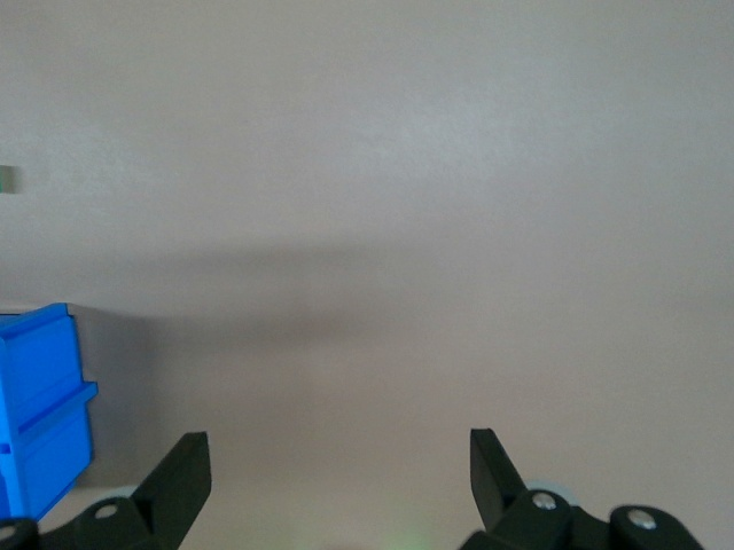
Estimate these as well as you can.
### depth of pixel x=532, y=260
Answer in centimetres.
57.5cm

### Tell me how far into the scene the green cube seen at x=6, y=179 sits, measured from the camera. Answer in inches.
22.5in

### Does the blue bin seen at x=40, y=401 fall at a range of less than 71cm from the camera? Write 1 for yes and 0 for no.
1

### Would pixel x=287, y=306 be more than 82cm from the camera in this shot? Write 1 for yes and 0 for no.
0

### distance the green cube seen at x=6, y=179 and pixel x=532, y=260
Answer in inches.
27.2in

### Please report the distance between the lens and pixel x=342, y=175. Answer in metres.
0.559m

